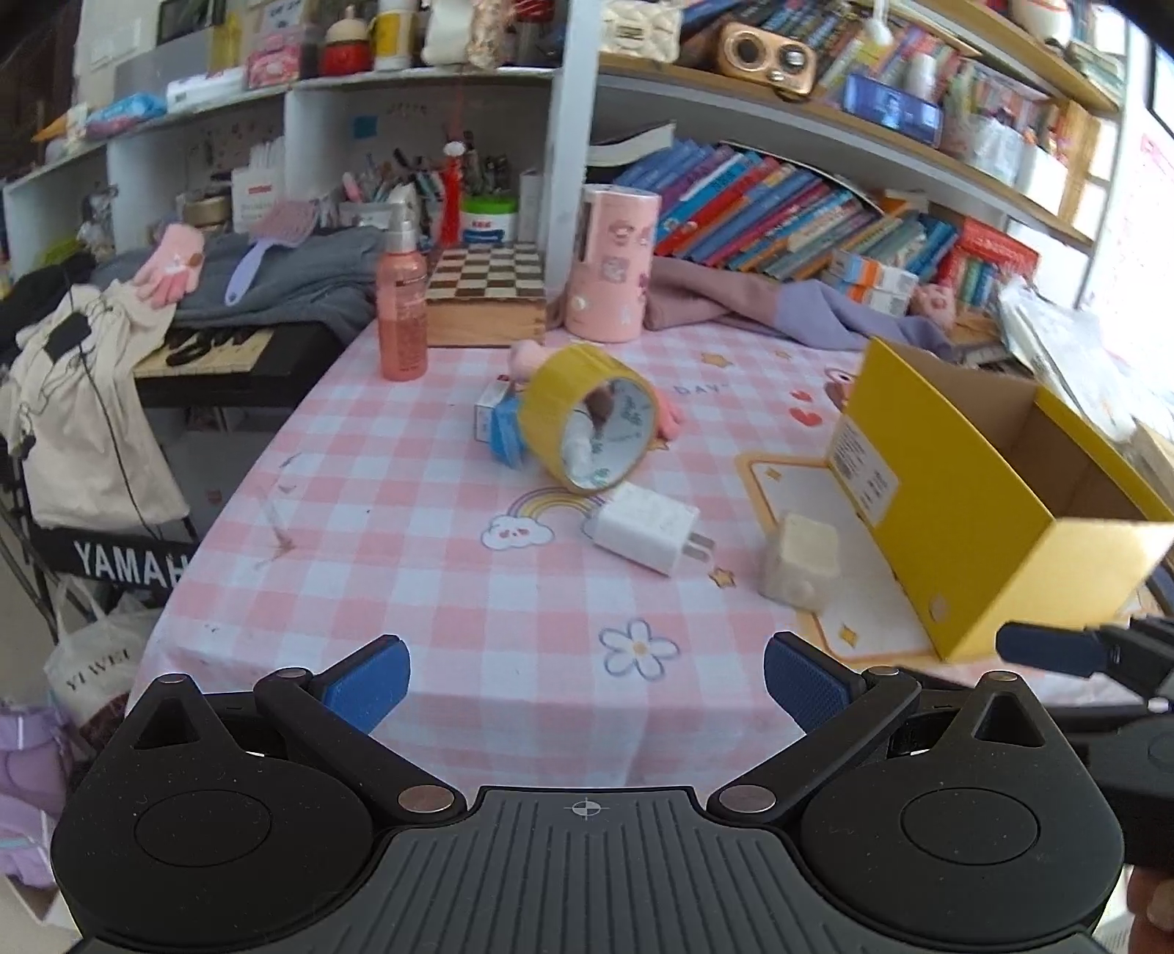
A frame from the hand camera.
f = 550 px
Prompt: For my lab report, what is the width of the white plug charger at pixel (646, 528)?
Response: 4.3 cm

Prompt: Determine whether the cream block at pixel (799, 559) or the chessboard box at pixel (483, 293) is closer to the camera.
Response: the cream block

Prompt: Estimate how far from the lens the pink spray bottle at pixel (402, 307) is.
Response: 41.1 cm

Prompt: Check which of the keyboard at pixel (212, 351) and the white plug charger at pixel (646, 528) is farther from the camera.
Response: the keyboard

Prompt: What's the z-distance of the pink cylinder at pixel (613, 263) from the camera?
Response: 50.8 cm

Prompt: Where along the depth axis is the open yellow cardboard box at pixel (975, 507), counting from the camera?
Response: 25.8 cm

